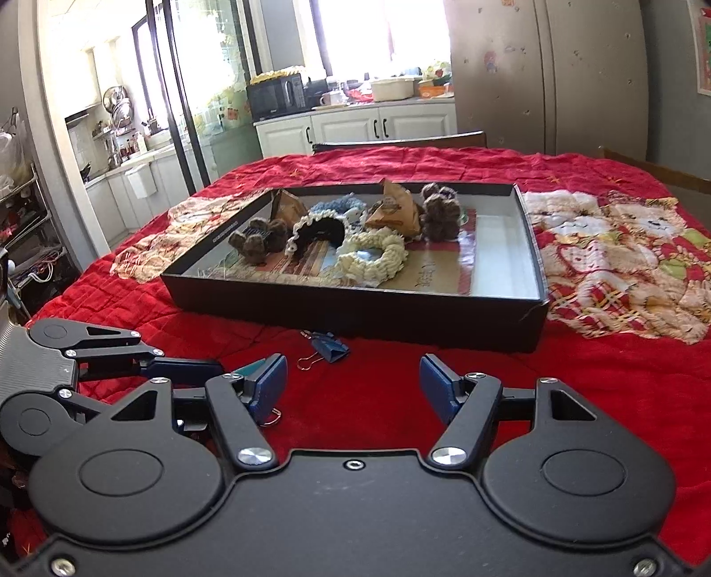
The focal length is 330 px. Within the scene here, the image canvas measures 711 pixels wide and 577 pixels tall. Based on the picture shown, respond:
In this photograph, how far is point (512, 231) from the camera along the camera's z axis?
0.308 meters

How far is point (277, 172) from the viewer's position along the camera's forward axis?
64.7 cm

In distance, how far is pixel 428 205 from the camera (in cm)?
29.8

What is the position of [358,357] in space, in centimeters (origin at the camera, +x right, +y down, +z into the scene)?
(0.4, 5.2, 21.5)

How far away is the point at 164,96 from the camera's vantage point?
1.476 m

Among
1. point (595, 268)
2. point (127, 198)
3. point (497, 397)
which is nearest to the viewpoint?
point (497, 397)

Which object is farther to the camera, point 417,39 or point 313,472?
point 417,39

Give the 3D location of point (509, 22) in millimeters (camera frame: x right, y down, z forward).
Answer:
(631, -1036, 920)

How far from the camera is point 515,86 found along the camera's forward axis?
107.8cm

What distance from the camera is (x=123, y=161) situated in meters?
2.927

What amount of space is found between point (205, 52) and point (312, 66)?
0.787m

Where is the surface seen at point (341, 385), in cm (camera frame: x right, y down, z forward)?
(-0.7, 6.5, 19.8)

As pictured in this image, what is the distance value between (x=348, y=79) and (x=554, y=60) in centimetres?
141.0

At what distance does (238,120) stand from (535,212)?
2.263 meters

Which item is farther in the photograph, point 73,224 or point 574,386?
point 73,224

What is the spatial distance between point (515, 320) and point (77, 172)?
1.668 m

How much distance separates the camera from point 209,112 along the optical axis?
1.845 m

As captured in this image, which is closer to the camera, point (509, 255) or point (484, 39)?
point (509, 255)

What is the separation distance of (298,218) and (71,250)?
4.663 ft

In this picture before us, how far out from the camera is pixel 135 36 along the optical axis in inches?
93.15

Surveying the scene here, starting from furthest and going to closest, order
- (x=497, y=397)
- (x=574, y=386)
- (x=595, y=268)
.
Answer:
(x=595, y=268), (x=574, y=386), (x=497, y=397)

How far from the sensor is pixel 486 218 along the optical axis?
0.337 meters
